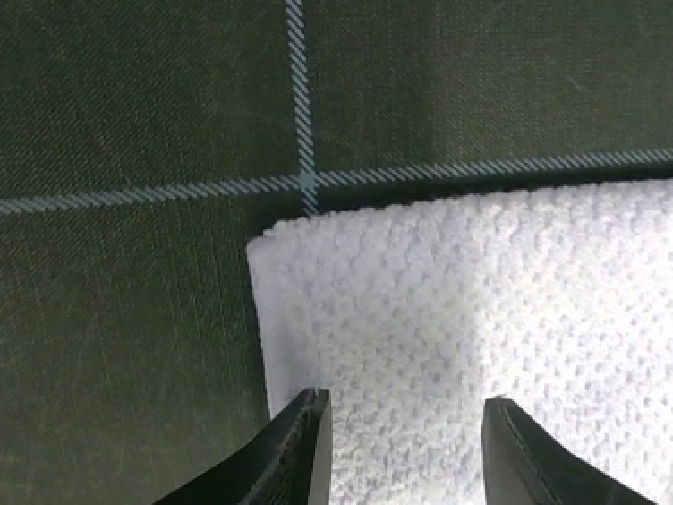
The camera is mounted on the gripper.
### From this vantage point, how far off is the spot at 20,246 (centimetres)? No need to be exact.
About 15 cm.

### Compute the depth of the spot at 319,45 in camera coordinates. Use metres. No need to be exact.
About 0.14 m.

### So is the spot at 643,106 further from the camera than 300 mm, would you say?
No.

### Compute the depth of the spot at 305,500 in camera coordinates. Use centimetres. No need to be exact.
About 11 cm.

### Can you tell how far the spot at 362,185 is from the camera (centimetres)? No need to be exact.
About 15 cm.

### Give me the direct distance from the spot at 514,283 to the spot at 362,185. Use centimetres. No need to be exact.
About 4 cm.

